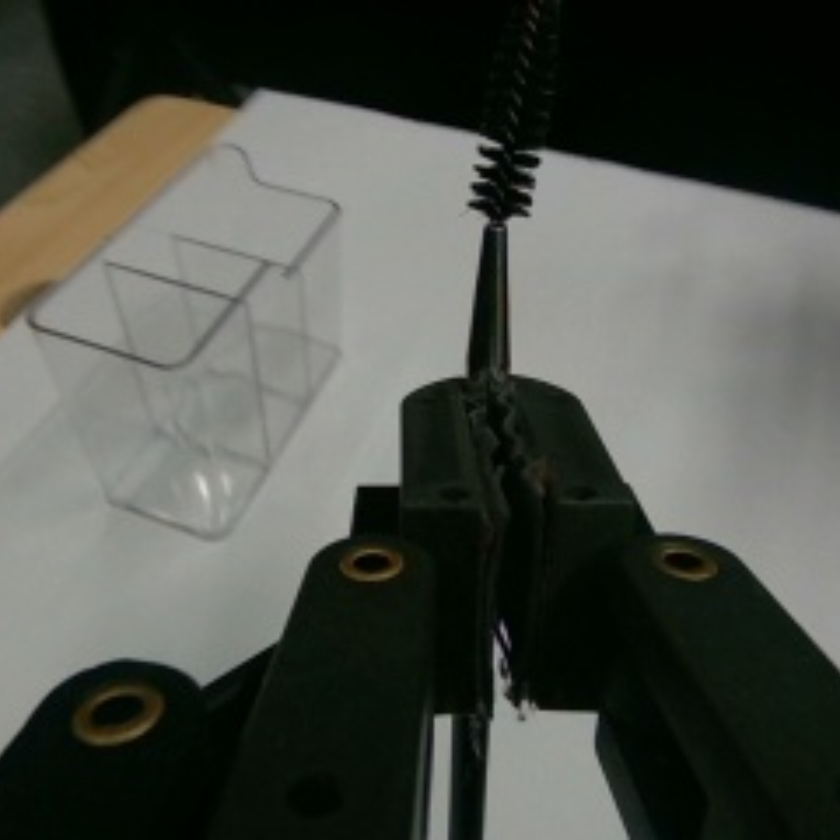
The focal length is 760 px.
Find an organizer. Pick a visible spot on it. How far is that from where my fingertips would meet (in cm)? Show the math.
Where the fingertips would meet: pixel (480, 434), depth ≈ 11.2 cm
Organizer: pixel (197, 376), depth ≈ 24.9 cm
Ahead = object depth - fingertip depth = 24.9 - 11.2 = 13.7 cm
Right of the fingertips ≈ -8.0 cm
Down from the fingertips ≈ -1.7 cm
Straight-line distance = sqrt(ahead^2 + right^2 + down^2) = sqrt(13.7^2 + (-8.0)^2 + (-1.7)^2) = 16.0 cm
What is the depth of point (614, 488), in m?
0.080
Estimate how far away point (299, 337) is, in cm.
32.5
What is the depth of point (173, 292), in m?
0.277
